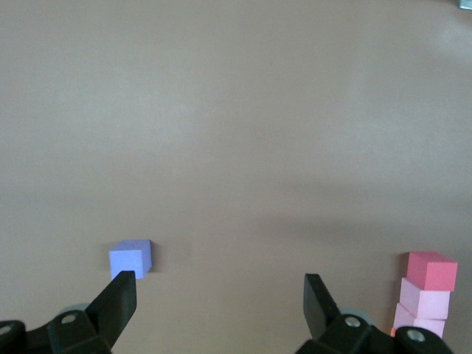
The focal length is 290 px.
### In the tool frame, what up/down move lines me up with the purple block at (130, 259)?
down: 124 mm

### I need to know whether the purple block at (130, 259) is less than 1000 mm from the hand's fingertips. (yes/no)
yes

